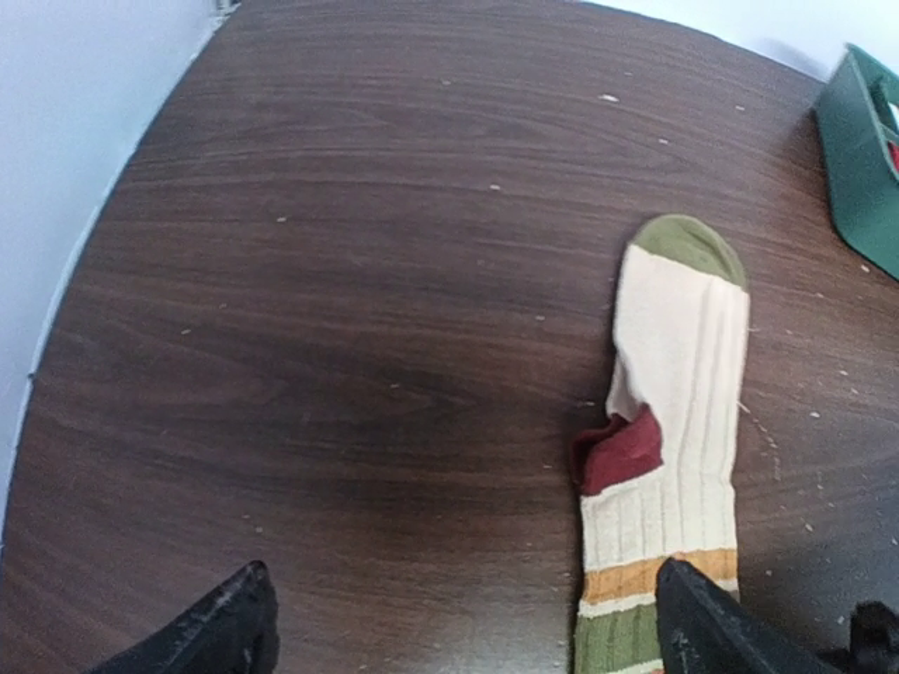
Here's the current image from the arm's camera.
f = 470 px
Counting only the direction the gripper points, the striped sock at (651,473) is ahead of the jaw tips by 10 centimetres.
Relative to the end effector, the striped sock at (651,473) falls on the right.
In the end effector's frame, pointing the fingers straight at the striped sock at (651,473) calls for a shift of 9 centimetres right and 5 centimetres down.
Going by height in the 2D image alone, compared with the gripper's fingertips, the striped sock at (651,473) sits higher.
